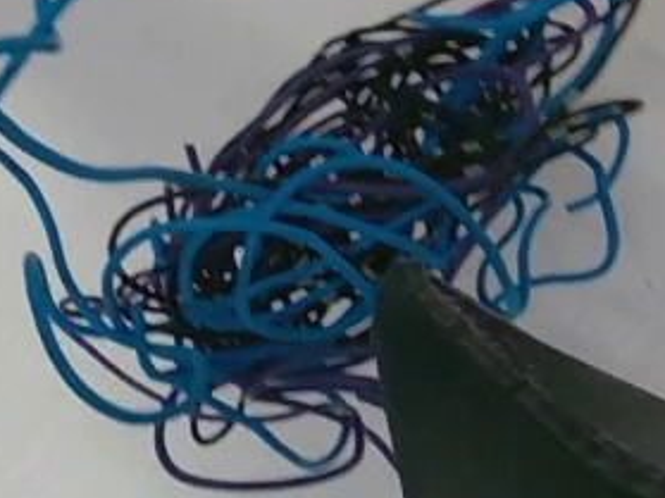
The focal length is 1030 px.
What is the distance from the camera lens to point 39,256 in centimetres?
30.6

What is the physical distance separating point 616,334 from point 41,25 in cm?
19.1

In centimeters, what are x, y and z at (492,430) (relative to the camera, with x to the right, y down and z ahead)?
(1.5, 1.7, 10.5)

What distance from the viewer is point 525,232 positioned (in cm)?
27.0

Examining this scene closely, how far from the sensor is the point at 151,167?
0.985 feet

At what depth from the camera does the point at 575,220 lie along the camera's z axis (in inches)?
10.57

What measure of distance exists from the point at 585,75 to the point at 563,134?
16 millimetres

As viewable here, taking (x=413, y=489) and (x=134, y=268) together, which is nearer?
(x=413, y=489)

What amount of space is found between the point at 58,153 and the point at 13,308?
5.0 cm

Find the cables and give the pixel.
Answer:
[337, 227]

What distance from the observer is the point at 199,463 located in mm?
285

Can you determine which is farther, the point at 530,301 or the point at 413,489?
the point at 530,301

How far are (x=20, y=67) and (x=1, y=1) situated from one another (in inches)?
1.01

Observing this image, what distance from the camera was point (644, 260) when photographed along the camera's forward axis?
264mm

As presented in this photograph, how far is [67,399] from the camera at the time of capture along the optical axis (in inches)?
11.73

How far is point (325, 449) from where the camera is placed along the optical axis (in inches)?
10.90

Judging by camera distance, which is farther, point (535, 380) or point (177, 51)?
point (177, 51)

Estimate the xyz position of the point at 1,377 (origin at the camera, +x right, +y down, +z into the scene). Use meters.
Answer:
(-0.101, 0.039, 0.304)
